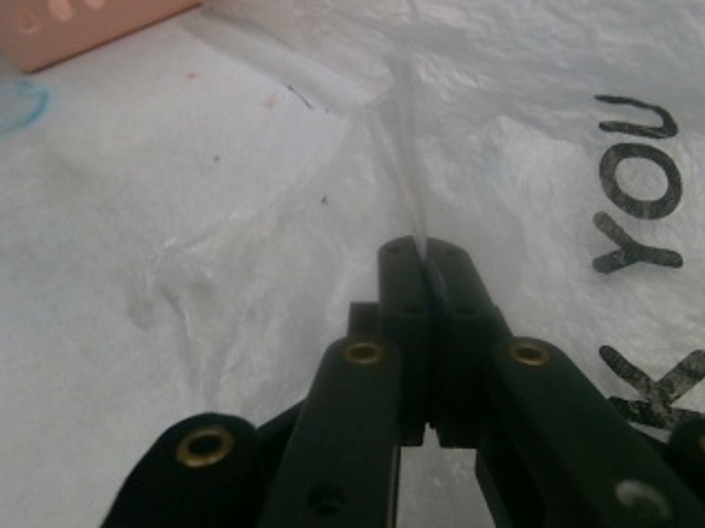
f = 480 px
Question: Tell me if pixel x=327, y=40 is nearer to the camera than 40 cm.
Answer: Yes.

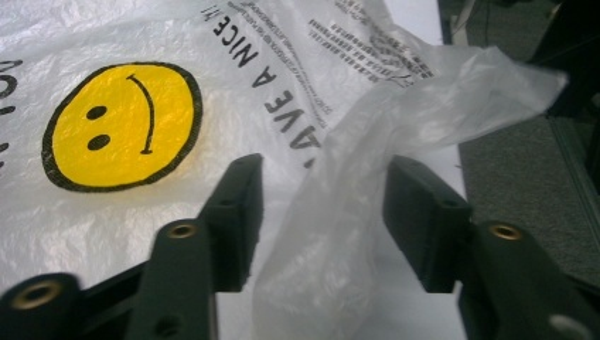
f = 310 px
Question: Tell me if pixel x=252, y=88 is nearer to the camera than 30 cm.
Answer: Yes.

